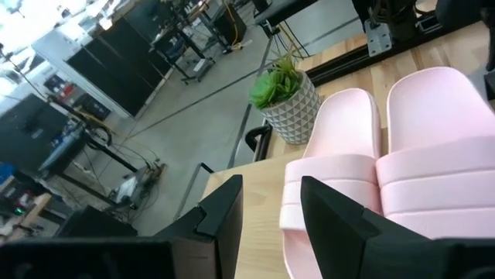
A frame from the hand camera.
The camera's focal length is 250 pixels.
is it lined up with the slide located at x=341, y=155 within 3 centimetres or not
Answer in JSON.
Answer: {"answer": false}
